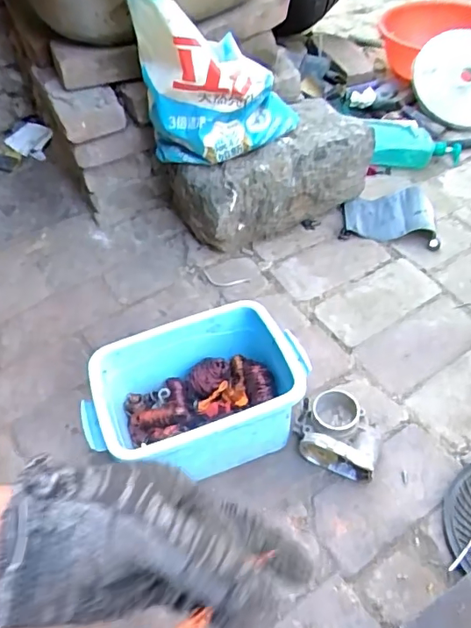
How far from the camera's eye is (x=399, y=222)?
103.3 cm

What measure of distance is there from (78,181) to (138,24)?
0.544 meters

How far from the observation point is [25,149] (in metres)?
1.301

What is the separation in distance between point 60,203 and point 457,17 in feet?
3.221

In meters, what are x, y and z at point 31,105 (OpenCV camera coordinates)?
(-0.496, -0.504, 1.292)

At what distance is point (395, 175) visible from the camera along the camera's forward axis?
117.0 cm

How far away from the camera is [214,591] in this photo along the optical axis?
0.706 feet

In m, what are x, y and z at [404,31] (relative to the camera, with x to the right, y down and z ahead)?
(0.417, -0.694, 1.311)

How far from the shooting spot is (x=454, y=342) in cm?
86.4

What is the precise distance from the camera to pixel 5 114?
130.9cm

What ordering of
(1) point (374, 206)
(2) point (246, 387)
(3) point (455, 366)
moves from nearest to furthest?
(2) point (246, 387), (3) point (455, 366), (1) point (374, 206)

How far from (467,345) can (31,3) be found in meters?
1.019

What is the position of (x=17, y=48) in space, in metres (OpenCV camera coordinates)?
(-0.465, -0.563, 1.140)

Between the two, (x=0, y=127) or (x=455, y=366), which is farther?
(x=0, y=127)

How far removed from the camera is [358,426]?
2.361 ft

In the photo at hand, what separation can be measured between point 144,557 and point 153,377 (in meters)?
0.578

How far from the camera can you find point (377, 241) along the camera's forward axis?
3.376ft

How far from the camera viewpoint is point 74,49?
92.1 cm

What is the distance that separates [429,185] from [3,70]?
3.324 feet

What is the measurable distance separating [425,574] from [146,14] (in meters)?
0.876

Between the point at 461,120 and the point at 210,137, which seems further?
the point at 461,120

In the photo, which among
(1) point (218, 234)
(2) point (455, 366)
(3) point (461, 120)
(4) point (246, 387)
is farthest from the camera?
(3) point (461, 120)

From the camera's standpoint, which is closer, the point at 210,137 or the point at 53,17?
the point at 210,137
